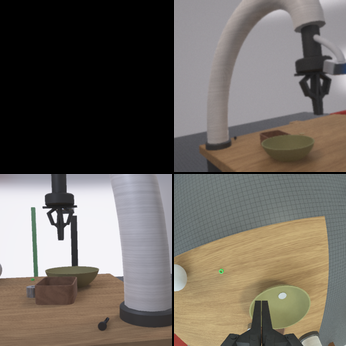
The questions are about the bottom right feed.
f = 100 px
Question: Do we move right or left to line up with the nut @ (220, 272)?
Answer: Left, as far as I can tell.

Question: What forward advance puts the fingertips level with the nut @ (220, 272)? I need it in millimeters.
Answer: Approximately 112 millimeters.

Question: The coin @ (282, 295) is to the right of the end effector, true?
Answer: yep

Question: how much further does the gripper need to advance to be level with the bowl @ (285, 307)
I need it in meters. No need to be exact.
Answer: 0.11 meters along the approach axis.

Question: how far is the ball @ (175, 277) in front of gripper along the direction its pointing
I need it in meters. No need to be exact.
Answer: Roughly 0.06 meters.

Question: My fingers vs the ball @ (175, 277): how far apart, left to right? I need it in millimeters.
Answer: 186 millimeters left or so.

